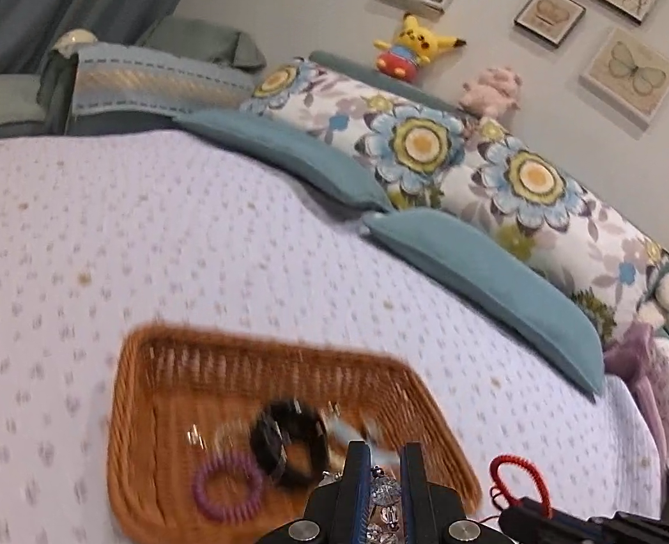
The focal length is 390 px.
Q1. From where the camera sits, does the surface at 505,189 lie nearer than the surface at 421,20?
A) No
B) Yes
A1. B

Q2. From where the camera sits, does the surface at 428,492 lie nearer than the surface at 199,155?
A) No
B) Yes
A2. B

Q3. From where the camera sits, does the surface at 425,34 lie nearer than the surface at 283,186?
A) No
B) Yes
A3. A

